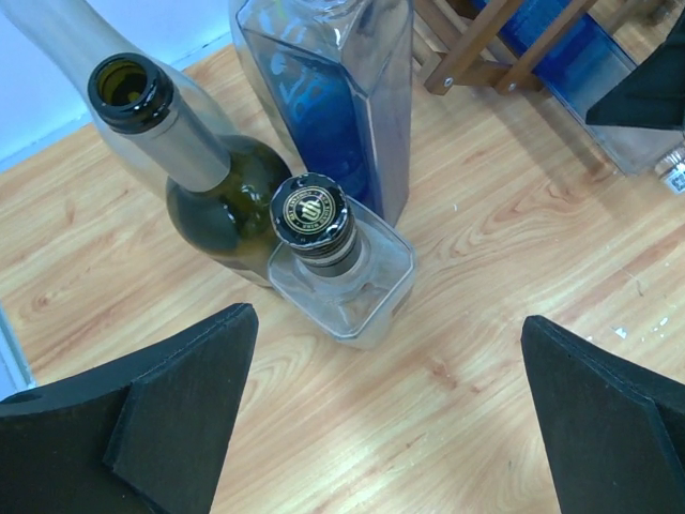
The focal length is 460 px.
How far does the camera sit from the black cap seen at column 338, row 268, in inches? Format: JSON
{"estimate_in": 8}
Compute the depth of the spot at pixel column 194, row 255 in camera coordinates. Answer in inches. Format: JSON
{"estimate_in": 18}
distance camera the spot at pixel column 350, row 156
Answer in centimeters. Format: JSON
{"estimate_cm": 28}
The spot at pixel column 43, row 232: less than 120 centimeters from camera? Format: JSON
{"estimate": true}
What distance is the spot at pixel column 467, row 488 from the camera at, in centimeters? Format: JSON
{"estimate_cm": 39}
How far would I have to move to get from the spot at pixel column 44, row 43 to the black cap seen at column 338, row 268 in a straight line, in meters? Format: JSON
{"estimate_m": 0.18}
